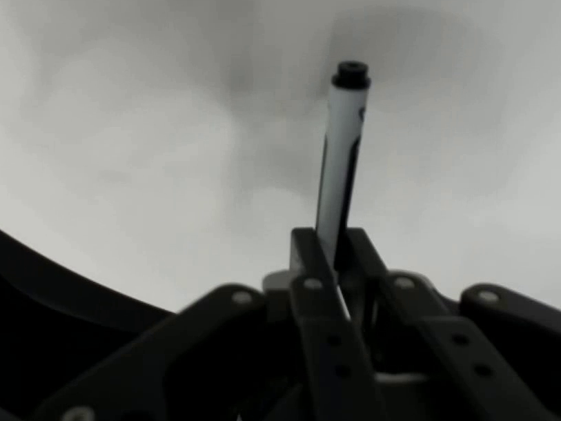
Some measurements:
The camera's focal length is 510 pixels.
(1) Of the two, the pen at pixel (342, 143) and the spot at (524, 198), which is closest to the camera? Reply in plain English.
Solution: Comparing the pen at pixel (342, 143) and the spot at (524, 198), the smaller distance from the camera belongs to the pen at pixel (342, 143).
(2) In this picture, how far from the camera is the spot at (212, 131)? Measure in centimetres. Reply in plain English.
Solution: The spot at (212, 131) has a depth from the camera of 26.6cm.
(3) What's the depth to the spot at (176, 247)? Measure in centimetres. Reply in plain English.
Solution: Measured from the camera, the spot at (176, 247) is 32.8cm away.
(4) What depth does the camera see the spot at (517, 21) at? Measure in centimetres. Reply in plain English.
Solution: The distance between the lens and the spot at (517, 21) is 22.0cm.
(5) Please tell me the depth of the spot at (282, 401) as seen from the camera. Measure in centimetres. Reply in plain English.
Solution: Seen from the camera, the spot at (282, 401) lies at a depth of 9.2cm.
